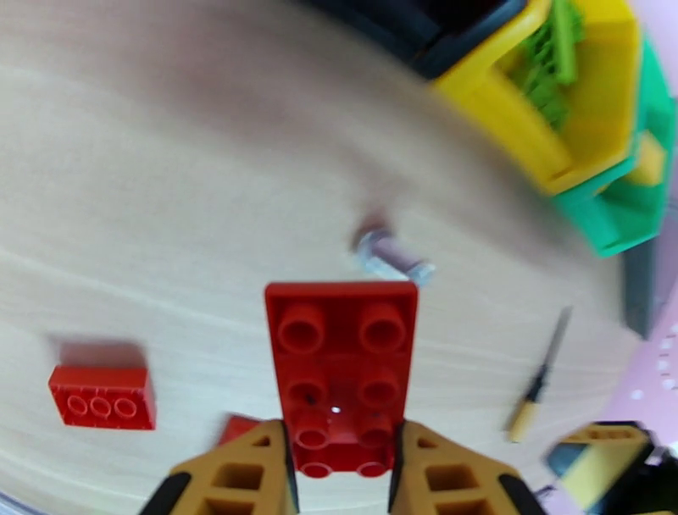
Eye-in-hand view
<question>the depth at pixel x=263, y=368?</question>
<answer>0.201m</answer>
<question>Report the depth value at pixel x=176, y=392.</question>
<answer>0.185m</answer>
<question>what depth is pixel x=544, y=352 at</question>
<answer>0.317m</answer>
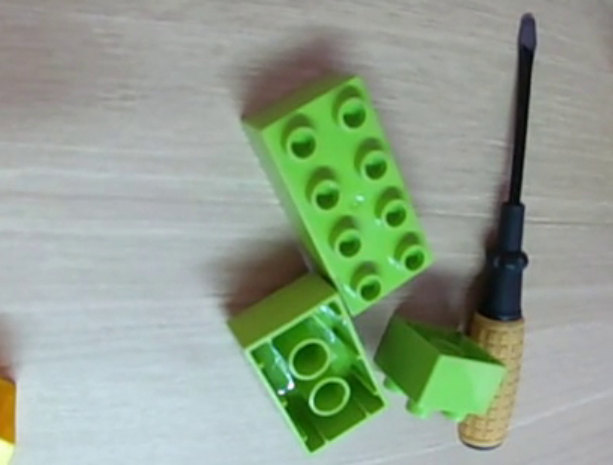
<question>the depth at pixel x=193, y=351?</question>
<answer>0.193m</answer>
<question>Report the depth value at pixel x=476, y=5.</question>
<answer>0.195m</answer>
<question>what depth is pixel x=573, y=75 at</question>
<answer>0.220m</answer>
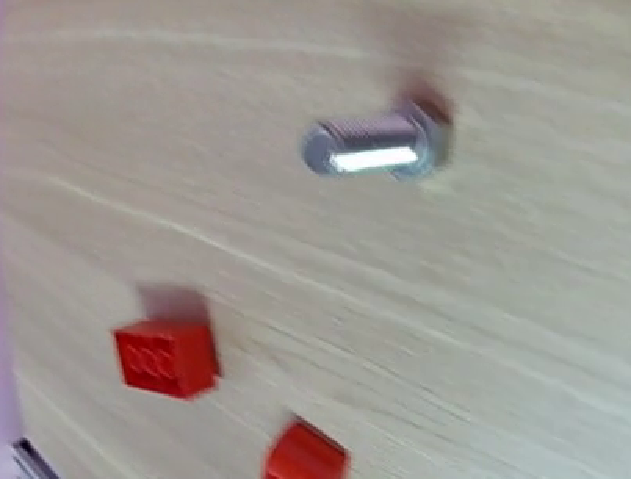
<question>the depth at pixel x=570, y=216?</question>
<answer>0.182m</answer>
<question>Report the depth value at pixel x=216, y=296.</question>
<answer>0.305m</answer>
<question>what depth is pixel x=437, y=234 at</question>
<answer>0.215m</answer>
